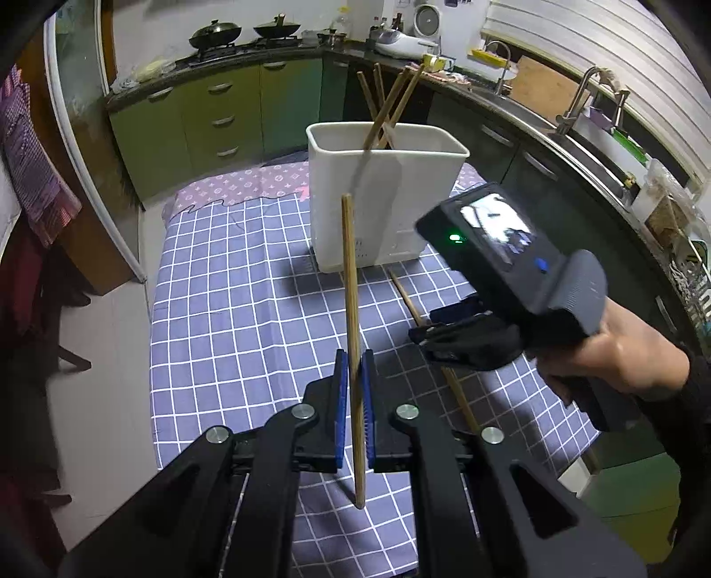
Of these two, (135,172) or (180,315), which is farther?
(135,172)

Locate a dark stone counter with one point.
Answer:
[284, 51]

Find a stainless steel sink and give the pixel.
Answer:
(591,155)

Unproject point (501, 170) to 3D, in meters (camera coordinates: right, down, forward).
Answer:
(0.511, -0.416, 0.772)

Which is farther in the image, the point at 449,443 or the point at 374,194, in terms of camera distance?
the point at 374,194

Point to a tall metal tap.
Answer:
(577, 95)

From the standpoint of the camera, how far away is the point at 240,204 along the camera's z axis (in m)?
0.38

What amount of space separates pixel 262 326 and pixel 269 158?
1.75 metres

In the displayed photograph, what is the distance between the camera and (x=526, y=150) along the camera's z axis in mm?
652

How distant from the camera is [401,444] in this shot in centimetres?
6.9

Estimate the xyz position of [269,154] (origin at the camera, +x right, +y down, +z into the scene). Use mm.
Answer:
(-568, -927, 1637)

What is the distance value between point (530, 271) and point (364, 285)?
0.20 m

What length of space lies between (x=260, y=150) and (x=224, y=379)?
1748mm

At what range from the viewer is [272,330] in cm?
27.4

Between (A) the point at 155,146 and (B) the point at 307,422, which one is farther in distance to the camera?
(A) the point at 155,146

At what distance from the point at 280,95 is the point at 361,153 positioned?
1.61 m

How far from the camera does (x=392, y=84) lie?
37.63 inches

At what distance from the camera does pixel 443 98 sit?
0.80 metres

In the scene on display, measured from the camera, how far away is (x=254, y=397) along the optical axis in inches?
9.16

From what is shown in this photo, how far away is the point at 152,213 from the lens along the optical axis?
1.35 metres
